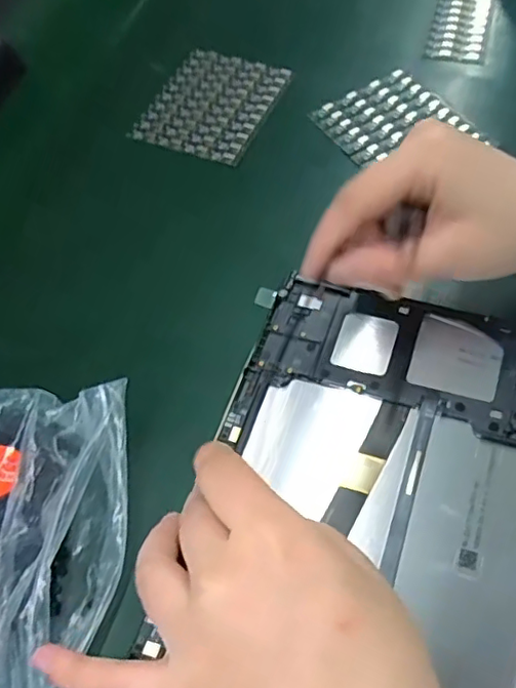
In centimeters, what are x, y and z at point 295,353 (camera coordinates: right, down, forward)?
(2.0, 0.6, 28.9)

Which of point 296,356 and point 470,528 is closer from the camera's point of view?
point 470,528

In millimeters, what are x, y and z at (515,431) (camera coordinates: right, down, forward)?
(115, 39, 252)

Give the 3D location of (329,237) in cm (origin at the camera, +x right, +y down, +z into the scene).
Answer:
(3.1, -4.3, 25.3)

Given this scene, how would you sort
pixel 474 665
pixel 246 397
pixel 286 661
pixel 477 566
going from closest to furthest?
pixel 286 661 → pixel 474 665 → pixel 477 566 → pixel 246 397

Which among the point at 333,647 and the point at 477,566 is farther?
the point at 477,566

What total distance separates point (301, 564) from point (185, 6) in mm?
1922

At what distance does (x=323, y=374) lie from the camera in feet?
0.923

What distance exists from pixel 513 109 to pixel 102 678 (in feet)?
1.354

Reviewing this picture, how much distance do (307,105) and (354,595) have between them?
0.348 metres

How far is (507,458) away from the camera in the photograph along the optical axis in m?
0.249

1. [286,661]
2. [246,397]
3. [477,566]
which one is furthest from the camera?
[246,397]

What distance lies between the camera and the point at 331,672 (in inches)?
5.99

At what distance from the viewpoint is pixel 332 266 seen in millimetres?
259

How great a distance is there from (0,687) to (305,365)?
0.610 ft

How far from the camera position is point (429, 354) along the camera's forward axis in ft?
0.924

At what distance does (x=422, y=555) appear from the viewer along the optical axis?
23.2 centimetres

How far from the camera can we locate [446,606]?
0.219 m

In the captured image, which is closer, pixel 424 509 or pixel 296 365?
pixel 424 509

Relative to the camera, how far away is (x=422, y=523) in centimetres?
23.8

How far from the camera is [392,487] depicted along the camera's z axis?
0.247 m

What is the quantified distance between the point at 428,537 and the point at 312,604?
9.2cm
